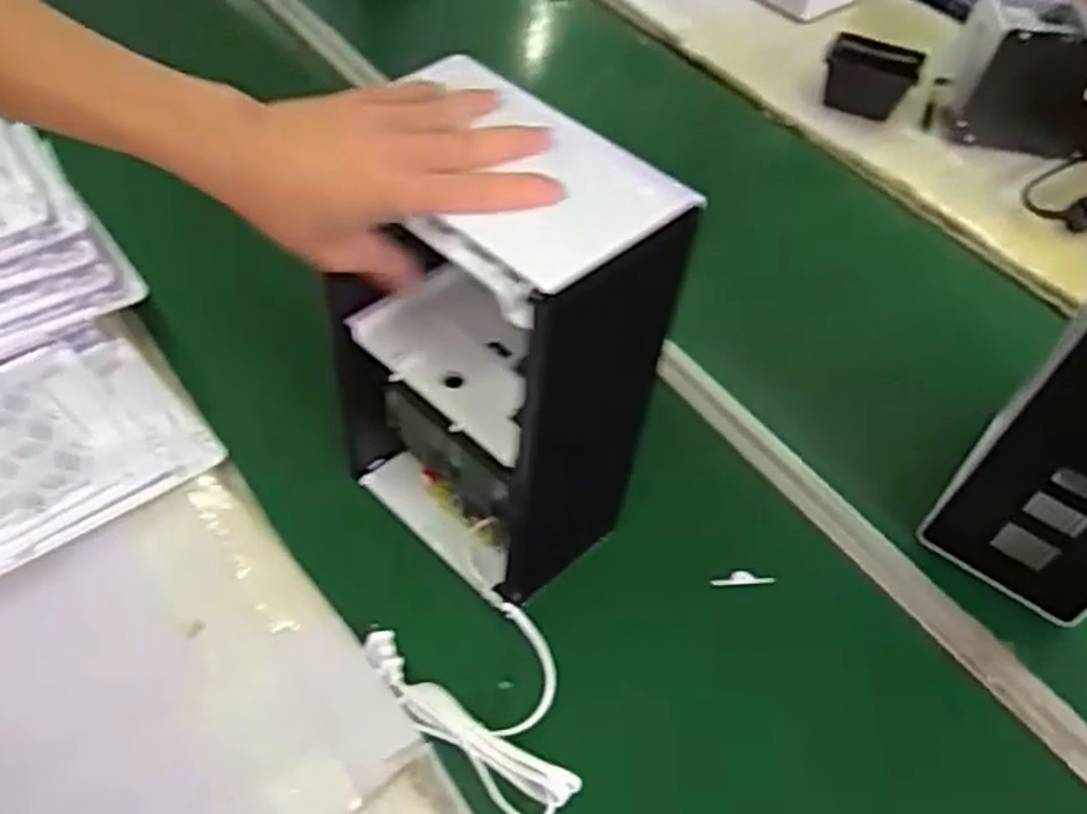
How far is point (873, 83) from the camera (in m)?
1.125
